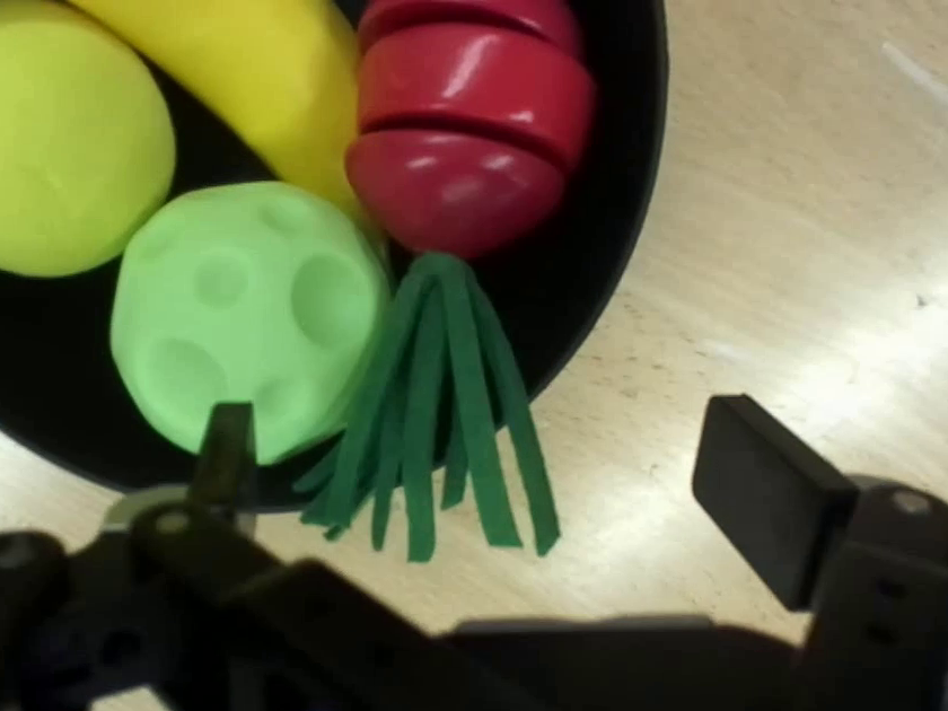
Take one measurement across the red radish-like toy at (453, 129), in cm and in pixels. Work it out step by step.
Actual size ≈ 4.7 cm
Endpoints: (360, 129), (588, 129)
Apparent size = 588 - 360 = 228 px
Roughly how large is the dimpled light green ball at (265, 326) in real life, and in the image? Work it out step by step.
Actual size ≈ 5.5 cm
Endpoints: (119, 278), (365, 360)
Apparent size = √((365 - 119)² + (360 - 278)²) = 259 px
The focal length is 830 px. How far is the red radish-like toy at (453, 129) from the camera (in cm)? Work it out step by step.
Depth = focal length × actual size / apparent size = 830 × 4.7 / 228 = 17.1 cm
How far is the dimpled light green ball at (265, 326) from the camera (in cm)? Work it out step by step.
Depth = focal length × actual size / apparent size = 830 × 5.5 / 259 = 17.6 cm
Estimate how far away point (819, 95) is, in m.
0.214
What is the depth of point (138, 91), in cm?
17.7
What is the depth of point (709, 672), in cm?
8.7
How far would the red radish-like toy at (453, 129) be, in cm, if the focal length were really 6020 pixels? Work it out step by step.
Depth = focal length × actual size / apparent size = 6020 × 4.7 / 228 = 124.1 cm
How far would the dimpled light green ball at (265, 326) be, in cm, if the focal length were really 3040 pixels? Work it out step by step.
Depth = focal length × actual size / apparent size = 3040 × 5.5 / 259 = 64.6 cm
